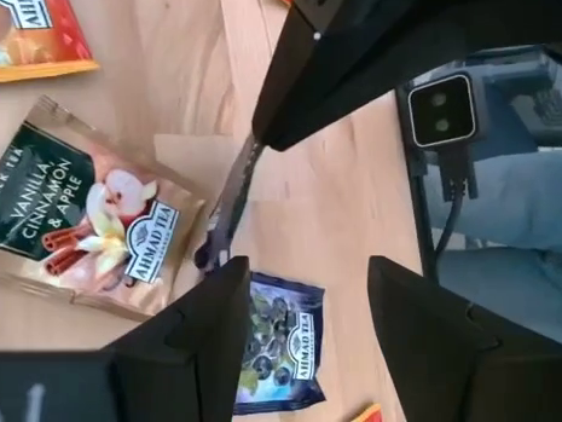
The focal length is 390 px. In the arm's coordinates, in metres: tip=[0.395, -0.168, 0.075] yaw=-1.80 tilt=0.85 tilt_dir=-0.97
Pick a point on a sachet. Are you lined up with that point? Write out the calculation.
Sachet: at (230, 211)
Going straight down, the gripper lands at: (187, 286)
Error right in the picture ≈ -0.015 m, ignoring height (the point only appears right of the landing spot because of the viewpoint)
Error up in the picture ≈ 0.021 m
Picture right, in the arm's axes = (cos(yaw), sin(yaw)) = (cos(-1.80), sin(-1.80)) = (-0.227, -0.974)
Picture up, in the arm's axes = (-sin(yaw), cos(yaw)) = (0.974, -0.227)
Move = error right × picture right + error up × picture up = -0.015 × (-0.227, -0.974) + 0.021 × (0.974, -0.227) = (0.024, 0.010) m
Goal = tip + move = (0.395, -0.168) + (0.024, 0.010) = (0.419, -0.158) m
Length of the move = √(0.024² + 0.010²) = 0.026 m
Lined up (within 0.02 m)? 0.026 ≥ 0.02, so no
